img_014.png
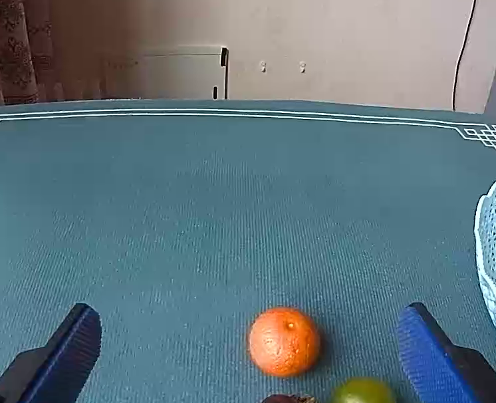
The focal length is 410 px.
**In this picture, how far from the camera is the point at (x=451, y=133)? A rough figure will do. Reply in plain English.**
Relative to the camera, the point at (x=451, y=133) sits at a depth of 46 centimeters.

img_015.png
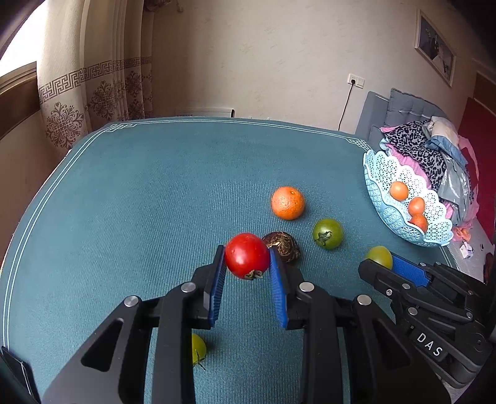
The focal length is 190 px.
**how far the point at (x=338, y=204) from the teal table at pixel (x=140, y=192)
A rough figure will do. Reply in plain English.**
The real-world distance between the point at (x=338, y=204) and the teal table at pixel (x=140, y=192) is approximately 28 centimeters.

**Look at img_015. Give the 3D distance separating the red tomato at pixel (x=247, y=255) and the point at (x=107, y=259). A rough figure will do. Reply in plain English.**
The Euclidean distance from the red tomato at pixel (x=247, y=255) to the point at (x=107, y=259) measures 16 centimeters.

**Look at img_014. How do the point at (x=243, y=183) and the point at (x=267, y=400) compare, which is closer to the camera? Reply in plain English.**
Between the point at (x=243, y=183) and the point at (x=267, y=400), the one more in the foreground is the point at (x=267, y=400).

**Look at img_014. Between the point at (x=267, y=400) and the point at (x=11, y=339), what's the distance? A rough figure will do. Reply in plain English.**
Measured in 3D, the distance from the point at (x=267, y=400) to the point at (x=11, y=339) is 16 centimeters.

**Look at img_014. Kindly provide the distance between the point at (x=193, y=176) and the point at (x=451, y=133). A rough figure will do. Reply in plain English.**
The distance from the point at (x=193, y=176) to the point at (x=451, y=133) is 32 centimeters.

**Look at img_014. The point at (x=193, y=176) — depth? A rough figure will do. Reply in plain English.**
From where the picture was taken, the point at (x=193, y=176) is about 36 centimeters away.

